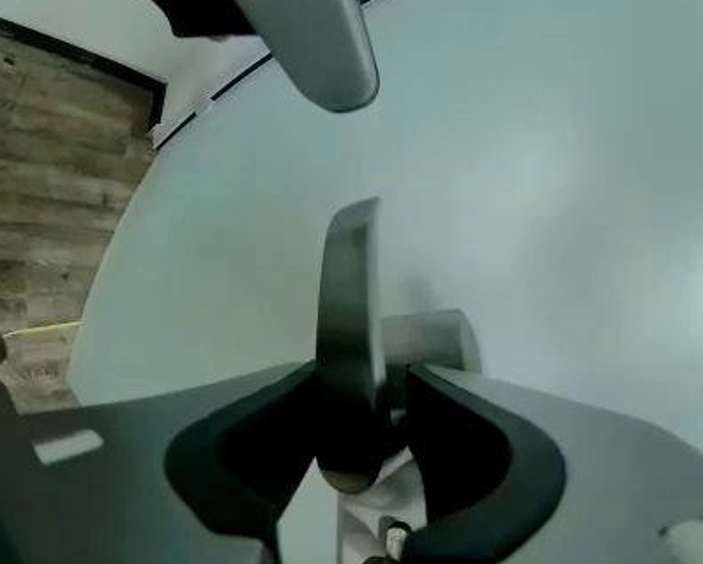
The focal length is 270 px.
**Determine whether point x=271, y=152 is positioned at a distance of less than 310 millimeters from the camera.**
Nope

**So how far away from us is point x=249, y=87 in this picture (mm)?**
648 millimeters or so.

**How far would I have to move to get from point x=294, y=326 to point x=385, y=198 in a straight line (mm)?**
321 millimeters or so.

